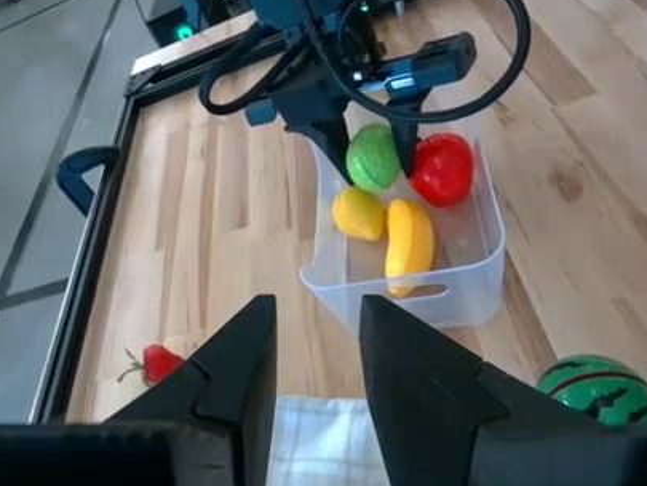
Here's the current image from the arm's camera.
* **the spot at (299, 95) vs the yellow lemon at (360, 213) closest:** The spot at (299, 95).
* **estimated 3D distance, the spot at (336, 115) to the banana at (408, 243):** 11.7 centimetres.
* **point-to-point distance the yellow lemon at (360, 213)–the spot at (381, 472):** 20.7 centimetres.
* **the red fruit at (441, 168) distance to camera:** 43.6 centimetres.
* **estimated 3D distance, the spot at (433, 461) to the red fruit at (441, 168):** 38.4 centimetres.
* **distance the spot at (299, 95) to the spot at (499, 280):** 19.5 centimetres.
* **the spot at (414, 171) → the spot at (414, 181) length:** 1.0 centimetres.
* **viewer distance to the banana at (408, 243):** 42.5 centimetres.
